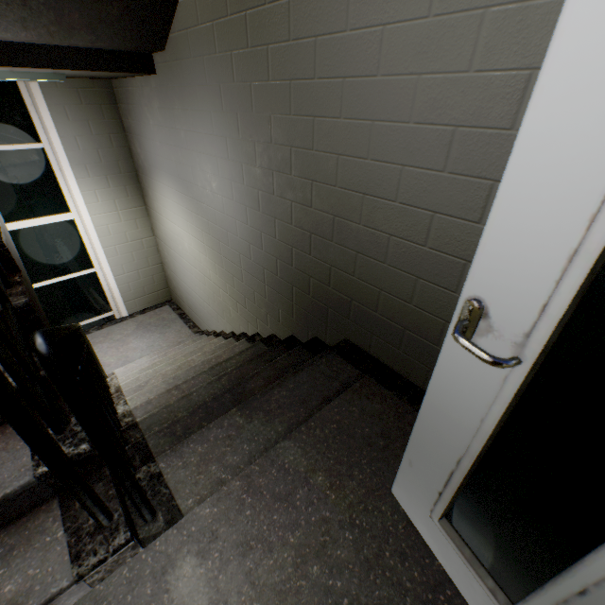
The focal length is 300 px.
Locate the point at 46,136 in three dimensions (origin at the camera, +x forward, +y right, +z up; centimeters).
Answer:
(380, -321, 209)

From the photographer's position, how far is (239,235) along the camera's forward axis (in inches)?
111

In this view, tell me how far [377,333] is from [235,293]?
1921 millimetres

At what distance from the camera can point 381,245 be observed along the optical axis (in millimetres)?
1640

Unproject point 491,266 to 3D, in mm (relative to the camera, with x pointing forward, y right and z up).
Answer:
(665, 415, 80)

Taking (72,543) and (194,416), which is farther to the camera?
(194,416)

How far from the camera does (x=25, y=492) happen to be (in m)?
1.06

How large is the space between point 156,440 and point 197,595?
829 mm

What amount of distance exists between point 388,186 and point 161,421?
1.98 metres

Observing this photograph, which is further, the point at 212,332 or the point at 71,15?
the point at 212,332

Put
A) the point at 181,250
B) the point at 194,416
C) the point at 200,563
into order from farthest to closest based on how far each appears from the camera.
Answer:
the point at 181,250 → the point at 194,416 → the point at 200,563

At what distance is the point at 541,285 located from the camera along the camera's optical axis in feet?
1.92

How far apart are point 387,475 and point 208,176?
2767mm

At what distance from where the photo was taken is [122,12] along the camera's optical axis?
214cm

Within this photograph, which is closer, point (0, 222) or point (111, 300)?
point (0, 222)

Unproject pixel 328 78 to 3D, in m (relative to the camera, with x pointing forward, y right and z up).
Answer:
(1.51, 0.13, 1.12)

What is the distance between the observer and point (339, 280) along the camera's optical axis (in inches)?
78.5

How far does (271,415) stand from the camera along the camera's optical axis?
1.64 metres

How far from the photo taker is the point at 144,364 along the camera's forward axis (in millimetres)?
3852

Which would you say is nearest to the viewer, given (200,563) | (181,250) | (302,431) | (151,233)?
(200,563)

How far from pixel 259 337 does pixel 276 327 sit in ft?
1.28

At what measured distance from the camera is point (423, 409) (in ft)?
3.26

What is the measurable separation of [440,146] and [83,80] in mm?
4576
